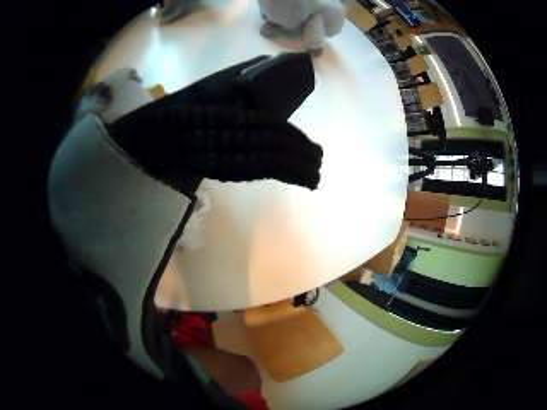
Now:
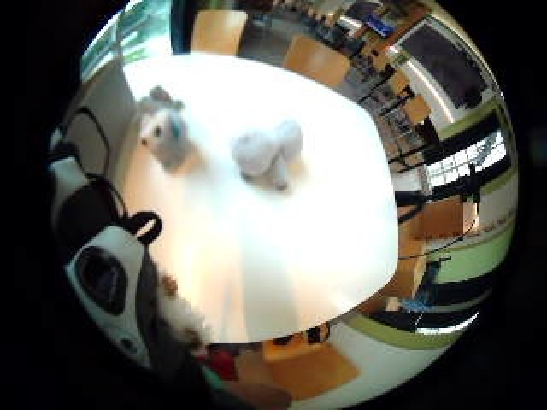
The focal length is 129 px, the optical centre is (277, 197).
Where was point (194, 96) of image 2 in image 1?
out of view
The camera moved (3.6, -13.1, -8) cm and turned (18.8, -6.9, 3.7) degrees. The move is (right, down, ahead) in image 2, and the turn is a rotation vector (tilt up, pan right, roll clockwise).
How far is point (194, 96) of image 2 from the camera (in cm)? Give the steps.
Same point in image 1: out of view, so can't triangulate
Estimated depth ≈ 21.2 cm
